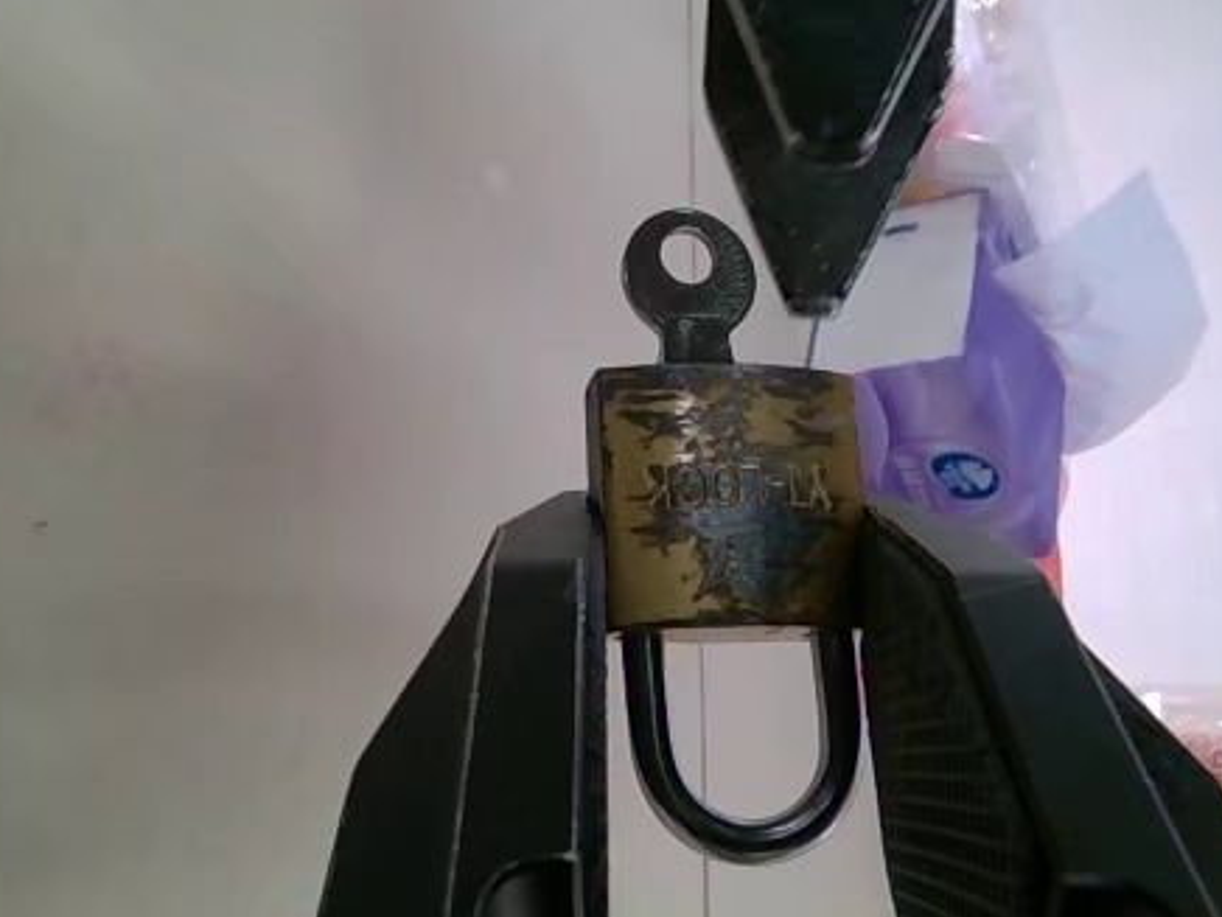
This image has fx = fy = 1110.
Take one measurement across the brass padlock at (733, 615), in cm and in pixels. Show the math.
Physical size ≈ 6.1 cm
Endpoints: (713, 220), (746, 862)
Size in the image = √((746 - 713)² + (862 - 220)²) = 643 px
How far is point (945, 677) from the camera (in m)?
0.072
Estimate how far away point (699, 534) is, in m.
0.094
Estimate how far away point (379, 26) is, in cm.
23.0
